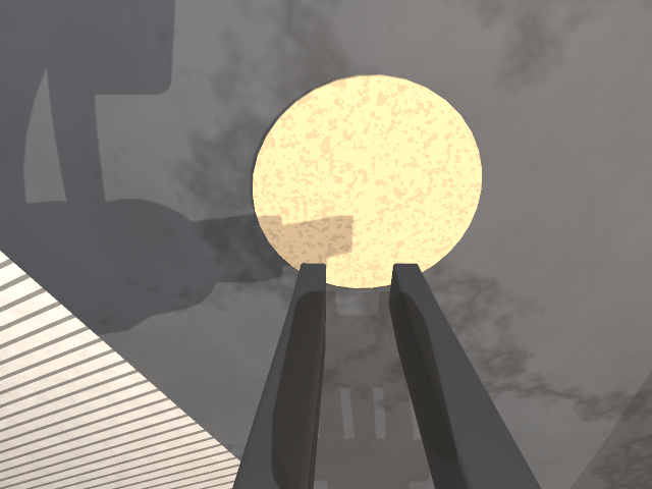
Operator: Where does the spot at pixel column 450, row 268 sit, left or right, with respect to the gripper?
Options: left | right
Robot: right
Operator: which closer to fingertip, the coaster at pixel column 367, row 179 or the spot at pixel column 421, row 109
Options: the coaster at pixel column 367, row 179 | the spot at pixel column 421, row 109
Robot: the coaster at pixel column 367, row 179
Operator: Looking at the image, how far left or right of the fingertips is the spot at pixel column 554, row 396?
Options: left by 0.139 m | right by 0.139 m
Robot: right by 0.139 m
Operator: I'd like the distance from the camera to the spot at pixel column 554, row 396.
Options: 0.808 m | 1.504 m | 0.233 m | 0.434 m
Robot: 0.233 m
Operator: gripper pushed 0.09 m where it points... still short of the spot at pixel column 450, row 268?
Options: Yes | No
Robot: No
